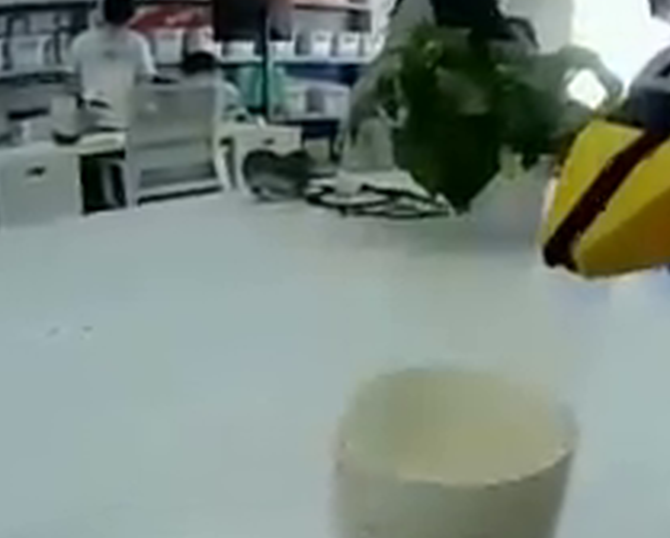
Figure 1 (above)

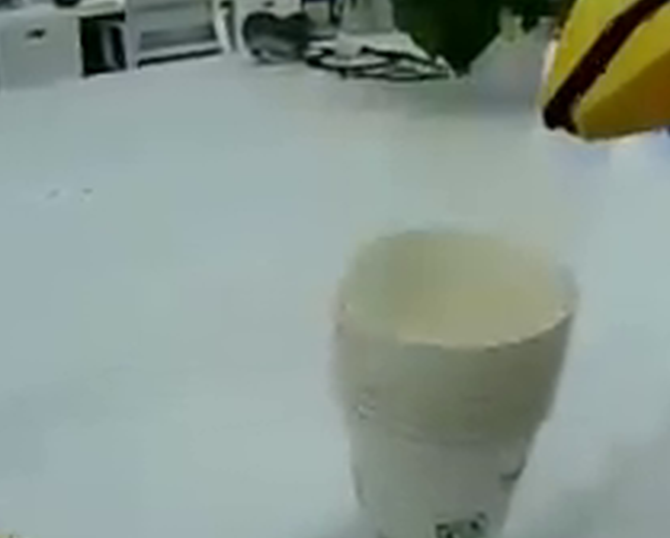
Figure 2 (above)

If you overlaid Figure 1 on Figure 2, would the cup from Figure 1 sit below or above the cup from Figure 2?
Below.
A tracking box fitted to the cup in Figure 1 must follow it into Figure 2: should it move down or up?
Up.
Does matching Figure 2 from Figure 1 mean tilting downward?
Yes.
